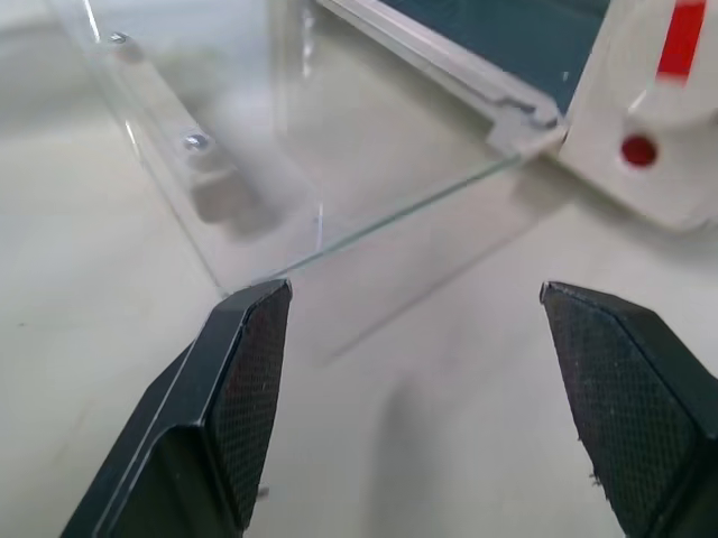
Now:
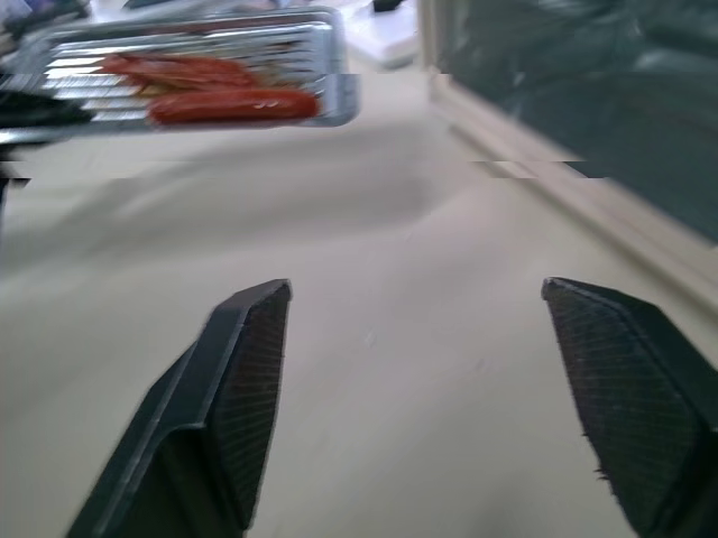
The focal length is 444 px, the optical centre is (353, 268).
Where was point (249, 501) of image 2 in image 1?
on the gripper
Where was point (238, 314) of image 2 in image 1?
on the gripper
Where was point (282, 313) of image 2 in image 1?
on the gripper
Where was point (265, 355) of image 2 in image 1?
on the gripper
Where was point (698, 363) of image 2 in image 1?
on the gripper
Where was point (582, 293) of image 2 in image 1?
on the gripper
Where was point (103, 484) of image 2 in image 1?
on the gripper
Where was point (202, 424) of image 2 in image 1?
on the gripper
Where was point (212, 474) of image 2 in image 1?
on the gripper
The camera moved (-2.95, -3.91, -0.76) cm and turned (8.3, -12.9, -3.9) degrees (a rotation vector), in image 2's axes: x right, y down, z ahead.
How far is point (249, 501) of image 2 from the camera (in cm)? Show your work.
In image 1: it moves with the camera, so can't triangulate
Estimated depth ≈ 7.0 cm
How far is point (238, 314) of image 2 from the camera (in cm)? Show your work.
In image 1: it moves with the camera, so can't triangulate
Estimated depth ≈ 7.5 cm
